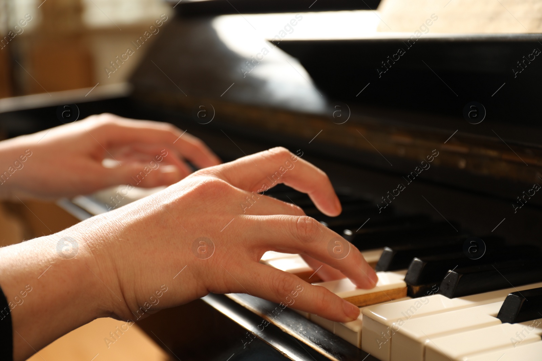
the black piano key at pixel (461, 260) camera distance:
40.3 cm
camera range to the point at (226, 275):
37.2 cm
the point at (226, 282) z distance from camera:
37.4 cm
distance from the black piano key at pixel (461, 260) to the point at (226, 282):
12.6 cm
